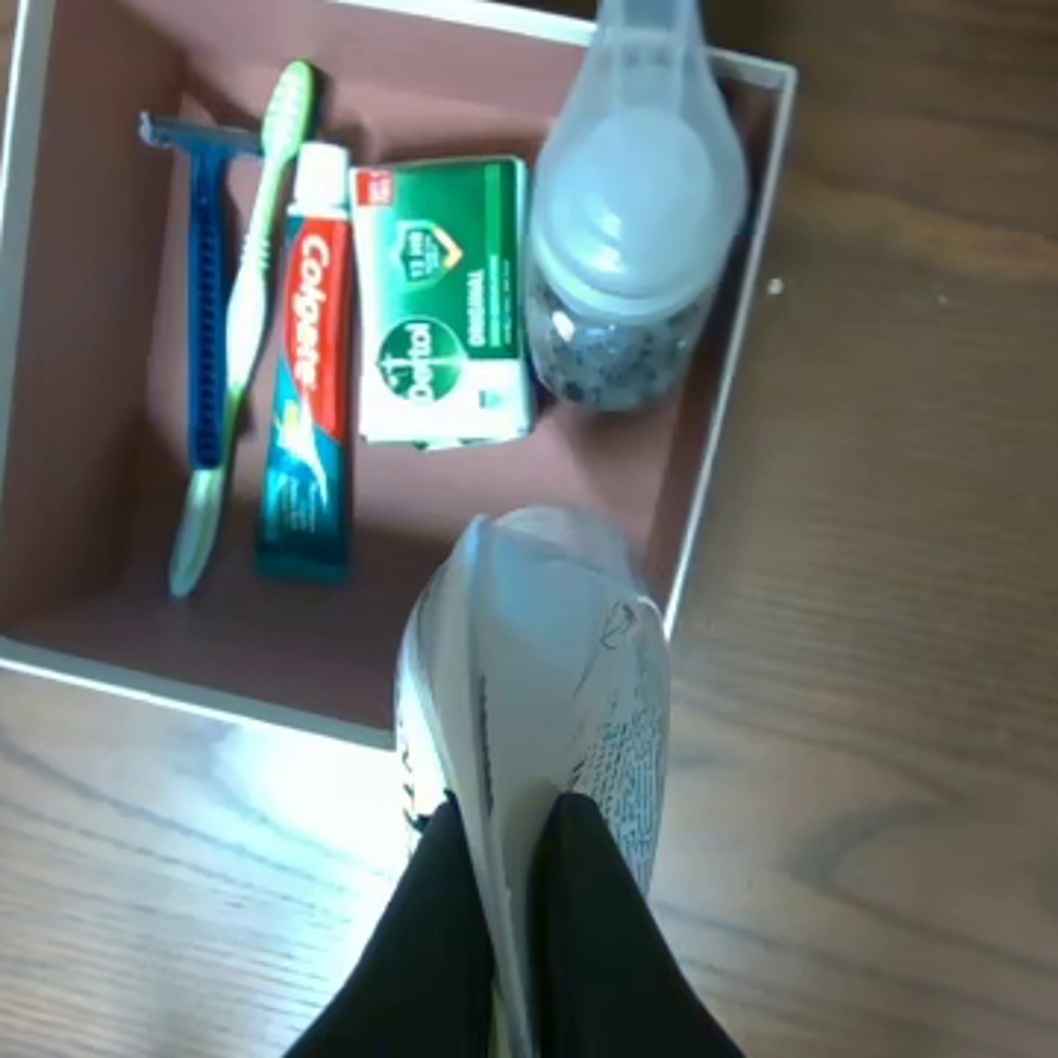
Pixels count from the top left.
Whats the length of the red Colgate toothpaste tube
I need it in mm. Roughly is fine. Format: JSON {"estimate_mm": 146}
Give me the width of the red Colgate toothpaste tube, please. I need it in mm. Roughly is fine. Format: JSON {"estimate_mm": 26}
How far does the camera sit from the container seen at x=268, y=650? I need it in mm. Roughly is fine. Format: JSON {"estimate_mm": 315}
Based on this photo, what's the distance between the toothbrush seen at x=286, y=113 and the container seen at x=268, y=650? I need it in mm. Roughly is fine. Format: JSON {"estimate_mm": 174}
